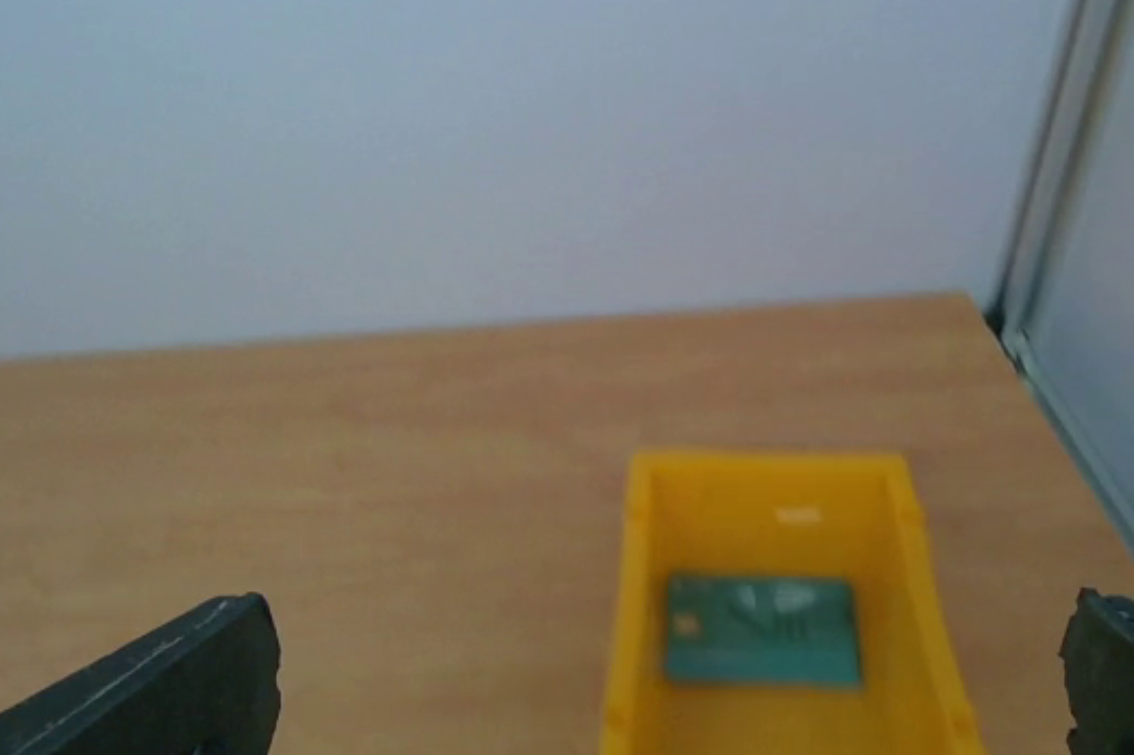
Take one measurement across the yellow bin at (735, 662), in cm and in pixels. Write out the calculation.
Real size ≈ 11.8 cm
Edge pixels: (612, 662), (954, 662)
Size in pixels = 954 − 612 = 342 px
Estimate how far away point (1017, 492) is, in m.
0.456
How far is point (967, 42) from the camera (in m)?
0.493
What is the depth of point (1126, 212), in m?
0.476
